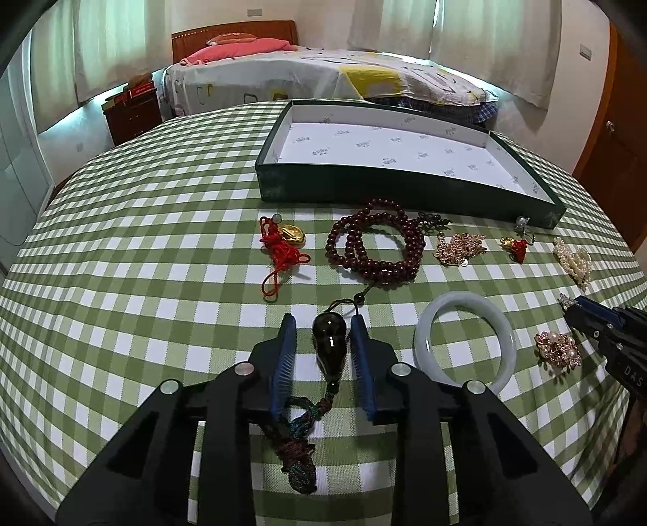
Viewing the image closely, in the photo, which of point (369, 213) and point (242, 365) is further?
point (369, 213)

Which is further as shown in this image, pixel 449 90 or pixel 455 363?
pixel 449 90

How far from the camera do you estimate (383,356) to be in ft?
0.277

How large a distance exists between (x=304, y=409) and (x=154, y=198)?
0.232 metres

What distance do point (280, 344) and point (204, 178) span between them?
0.205 meters

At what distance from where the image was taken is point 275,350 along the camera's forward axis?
0.091 metres

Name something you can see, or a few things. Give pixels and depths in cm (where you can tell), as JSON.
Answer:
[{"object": "green box", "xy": [404, 185], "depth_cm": 17.9}, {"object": "red-cord gold charm", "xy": [282, 247]}, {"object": "dark gourd pendant", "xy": [330, 339], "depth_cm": 11.3}, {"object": "jade bangle", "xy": [465, 299]}]

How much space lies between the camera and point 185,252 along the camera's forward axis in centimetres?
16.0

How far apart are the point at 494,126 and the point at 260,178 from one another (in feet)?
6.063

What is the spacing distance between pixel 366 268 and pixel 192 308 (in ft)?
0.352

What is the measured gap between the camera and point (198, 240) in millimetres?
168

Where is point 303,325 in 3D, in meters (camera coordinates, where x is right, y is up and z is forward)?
(-0.011, -0.034, 0.130)

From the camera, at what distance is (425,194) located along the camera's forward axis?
0.602 ft

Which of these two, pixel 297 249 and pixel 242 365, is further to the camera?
pixel 297 249

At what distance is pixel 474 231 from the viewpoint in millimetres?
187

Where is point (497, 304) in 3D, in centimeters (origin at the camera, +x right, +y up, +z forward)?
(11.9, -2.9, 14.0)

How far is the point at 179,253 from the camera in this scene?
15.9cm

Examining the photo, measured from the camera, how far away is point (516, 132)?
1138 millimetres
